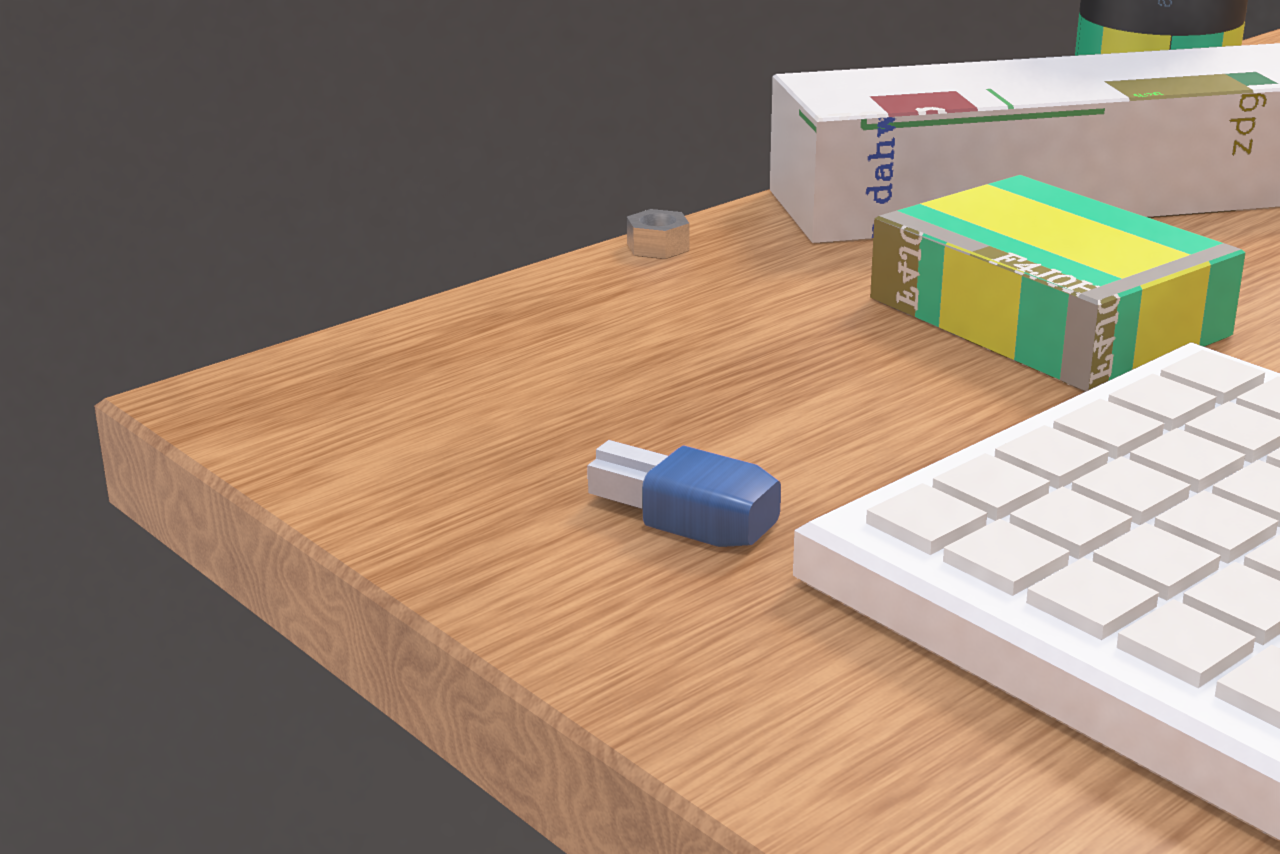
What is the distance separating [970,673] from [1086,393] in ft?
0.314

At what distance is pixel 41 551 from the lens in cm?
81.8

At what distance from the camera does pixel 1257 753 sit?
0.280m

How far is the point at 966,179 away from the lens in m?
0.517

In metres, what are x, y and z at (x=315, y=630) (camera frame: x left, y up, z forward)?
(0.067, -0.042, 0.375)

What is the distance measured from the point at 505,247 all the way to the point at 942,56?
34.6 centimetres

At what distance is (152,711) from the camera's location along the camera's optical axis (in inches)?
35.01

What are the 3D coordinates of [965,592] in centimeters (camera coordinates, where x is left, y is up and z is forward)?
(-5.8, -2.9, 32.2)

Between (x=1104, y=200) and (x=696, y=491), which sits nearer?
(x=696, y=491)

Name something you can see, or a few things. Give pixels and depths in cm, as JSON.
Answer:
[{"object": "box", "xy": [1055, 279], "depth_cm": 42.9}, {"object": "plug", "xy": [689, 492], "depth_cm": 36.1}]

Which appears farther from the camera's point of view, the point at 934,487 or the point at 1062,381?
the point at 1062,381

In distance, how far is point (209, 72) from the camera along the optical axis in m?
0.794

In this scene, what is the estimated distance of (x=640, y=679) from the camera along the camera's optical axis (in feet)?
1.061

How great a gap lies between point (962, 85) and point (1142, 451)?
7.67 inches

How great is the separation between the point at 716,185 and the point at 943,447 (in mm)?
644

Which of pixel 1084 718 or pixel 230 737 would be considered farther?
pixel 230 737

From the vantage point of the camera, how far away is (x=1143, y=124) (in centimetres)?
52.0

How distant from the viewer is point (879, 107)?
0.509m
